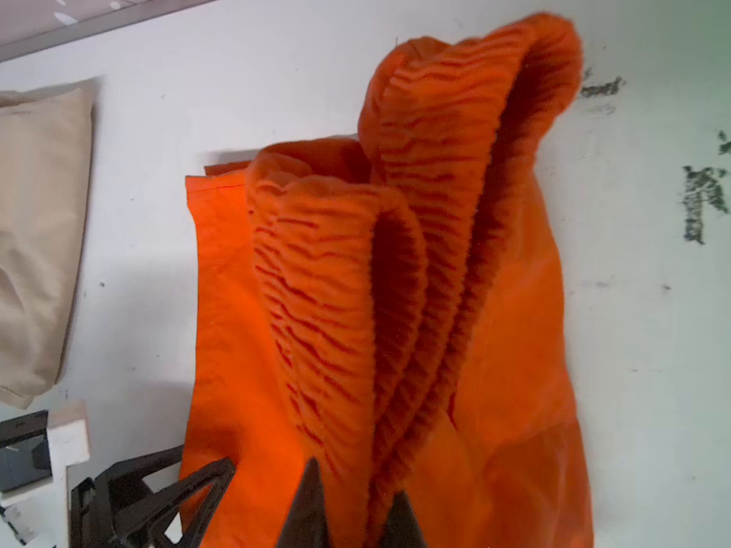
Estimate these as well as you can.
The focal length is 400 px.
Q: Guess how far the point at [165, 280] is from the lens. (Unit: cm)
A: 36.7cm
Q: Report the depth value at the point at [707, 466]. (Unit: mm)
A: 252mm
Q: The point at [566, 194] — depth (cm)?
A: 27.9cm
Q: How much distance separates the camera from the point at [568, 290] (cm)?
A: 27.6cm
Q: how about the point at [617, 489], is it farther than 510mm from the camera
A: no
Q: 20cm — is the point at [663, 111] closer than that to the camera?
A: no
